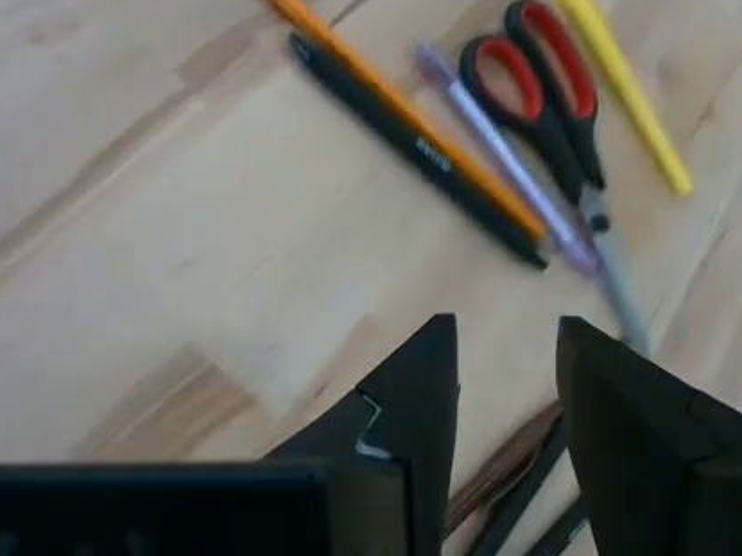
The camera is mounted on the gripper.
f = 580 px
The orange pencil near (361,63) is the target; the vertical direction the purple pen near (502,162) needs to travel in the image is up.
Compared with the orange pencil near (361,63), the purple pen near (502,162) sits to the right in the photo.
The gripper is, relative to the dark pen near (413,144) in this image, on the right.
